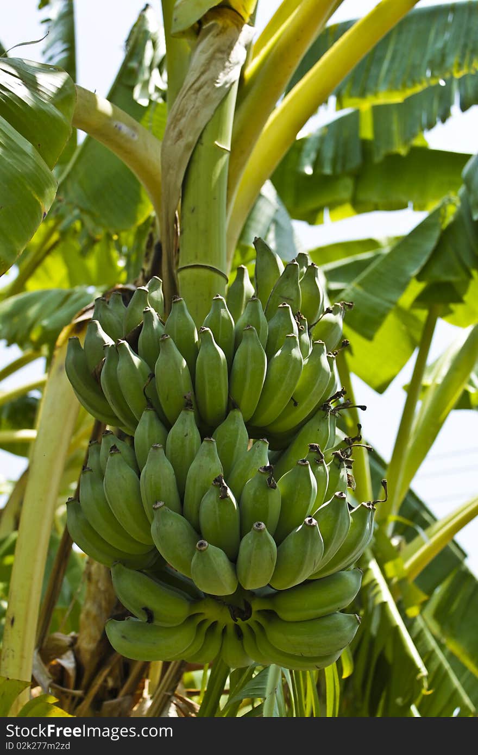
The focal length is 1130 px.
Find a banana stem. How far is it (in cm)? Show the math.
Location: (207, 214)
Edge pixels: (195, 323), (236, 83)
Apparent size = sqrt((236 - 195)^2 + (323 - 83)^2) = 243 px
Physical size: about 29.8 cm
Distance from the camera = focal length * physical size / apparent size = 1130 * 29.8 / 243 = 138.6 cm
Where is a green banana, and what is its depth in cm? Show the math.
Location: (312, 597)
Edge pixels: (253, 609), (360, 584)
Apparent size = sqrt((360 - 253)^2 + (609 - 584)^2) = 110 px
Physical size: about 11.4 cm
Distance from the camera = focal length * physical size / apparent size = 1130 * 11.4 / 110 = 117.1 cm
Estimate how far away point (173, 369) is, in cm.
120.9
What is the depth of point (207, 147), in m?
1.393
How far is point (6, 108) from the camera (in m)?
1.273
